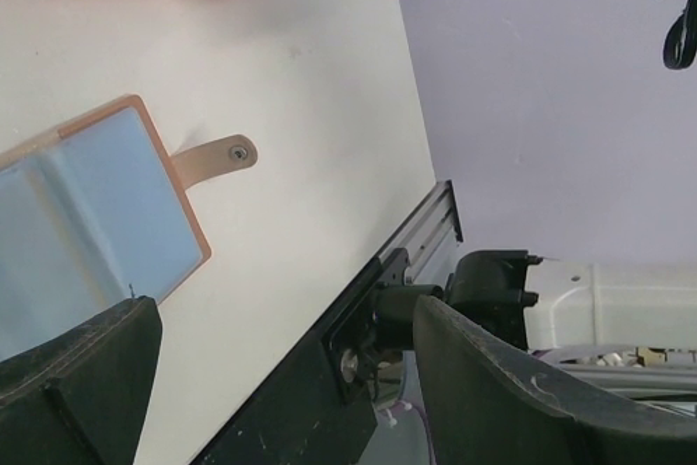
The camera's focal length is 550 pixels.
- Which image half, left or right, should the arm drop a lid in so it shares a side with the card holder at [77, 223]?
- left
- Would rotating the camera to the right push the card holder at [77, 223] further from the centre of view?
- yes
